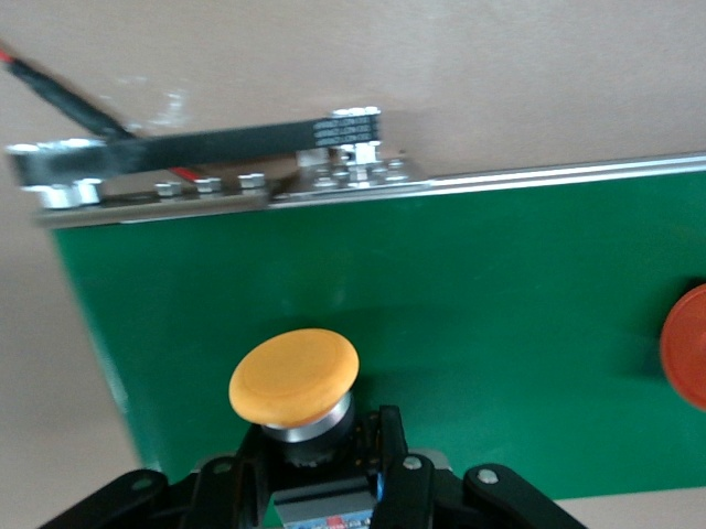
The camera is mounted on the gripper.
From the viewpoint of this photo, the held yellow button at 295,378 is 4.9in away.
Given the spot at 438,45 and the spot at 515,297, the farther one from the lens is the spot at 438,45.
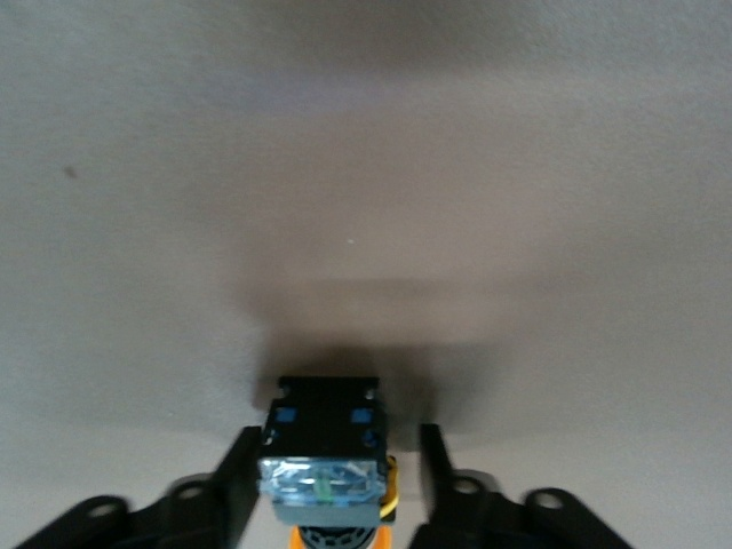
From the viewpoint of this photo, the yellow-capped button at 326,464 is 4.7in away.
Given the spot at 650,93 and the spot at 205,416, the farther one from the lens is the spot at 205,416.
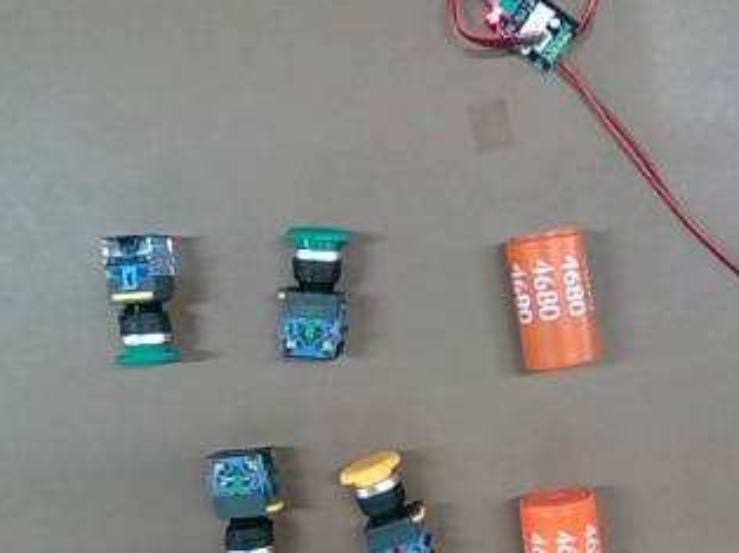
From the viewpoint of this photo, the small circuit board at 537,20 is 21.5in away.
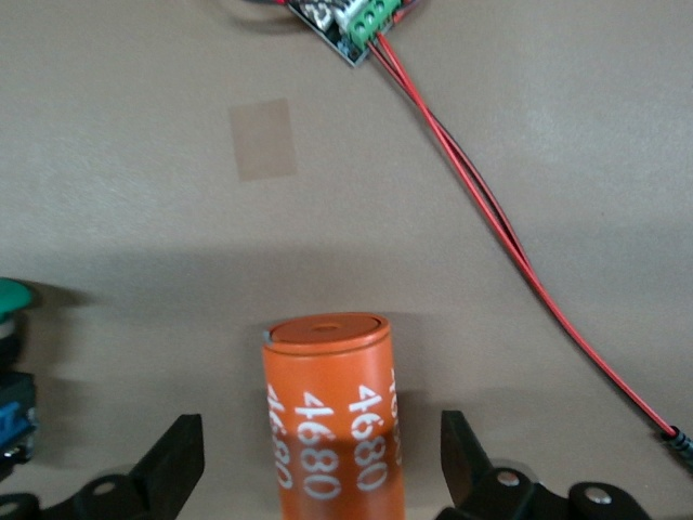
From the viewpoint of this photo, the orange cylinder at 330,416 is 5.1in away.
